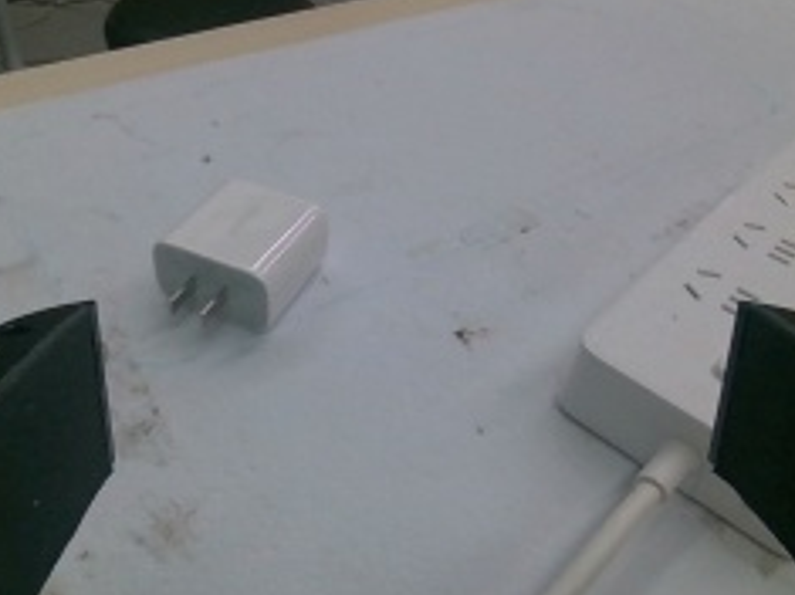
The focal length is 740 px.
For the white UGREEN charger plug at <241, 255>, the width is 0.053 metres.
